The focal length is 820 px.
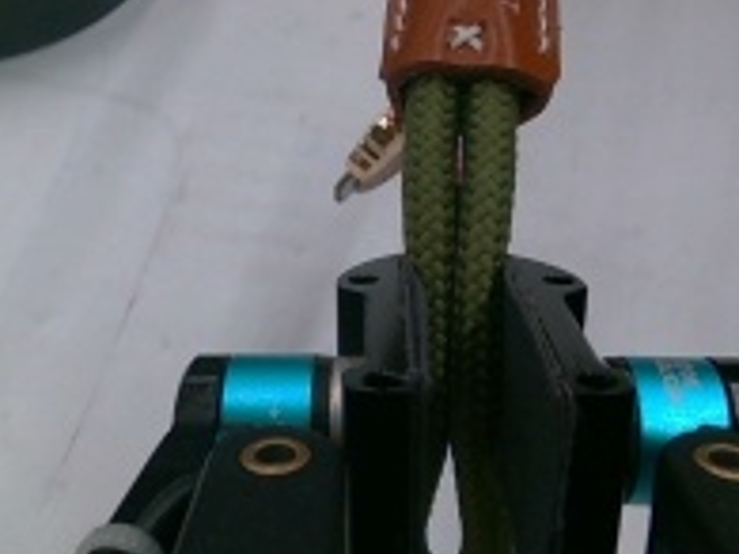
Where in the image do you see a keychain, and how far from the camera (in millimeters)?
(464,191), 95 millimeters

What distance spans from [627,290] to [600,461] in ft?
0.606

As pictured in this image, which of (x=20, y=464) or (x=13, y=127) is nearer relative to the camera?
(x=20, y=464)

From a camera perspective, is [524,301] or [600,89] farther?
[600,89]

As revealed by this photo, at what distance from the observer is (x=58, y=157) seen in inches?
10.24

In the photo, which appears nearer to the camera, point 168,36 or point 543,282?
point 543,282

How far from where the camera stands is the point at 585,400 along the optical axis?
6.7 cm

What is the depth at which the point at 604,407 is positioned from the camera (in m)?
0.067

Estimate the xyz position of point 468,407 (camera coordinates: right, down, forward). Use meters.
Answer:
(0.011, 0.015, 0.092)

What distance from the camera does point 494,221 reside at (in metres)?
0.093

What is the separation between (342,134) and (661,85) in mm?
114

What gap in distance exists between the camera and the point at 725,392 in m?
0.075

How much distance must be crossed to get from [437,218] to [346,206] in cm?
16.2

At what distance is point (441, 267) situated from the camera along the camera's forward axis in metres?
0.093

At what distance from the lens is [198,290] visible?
0.239 m

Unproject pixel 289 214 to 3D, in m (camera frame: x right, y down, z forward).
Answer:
(-0.024, -0.019, 0.253)

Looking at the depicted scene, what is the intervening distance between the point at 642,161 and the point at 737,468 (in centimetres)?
22.0

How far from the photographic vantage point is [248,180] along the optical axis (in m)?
0.259
